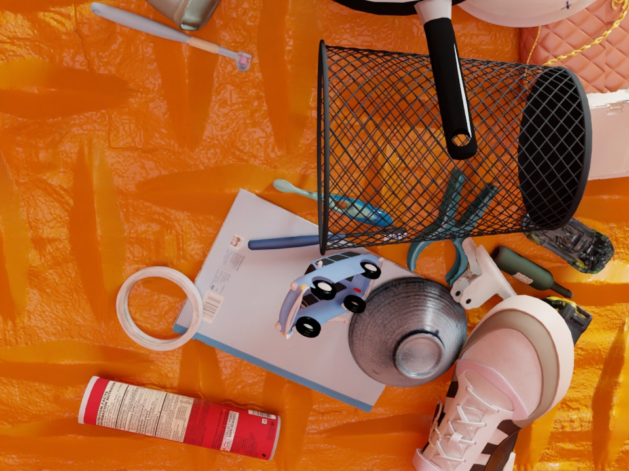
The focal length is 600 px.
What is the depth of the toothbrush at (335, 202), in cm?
63.2
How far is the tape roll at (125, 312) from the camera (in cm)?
64.9
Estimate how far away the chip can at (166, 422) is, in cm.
67.9
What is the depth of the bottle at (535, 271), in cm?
66.1
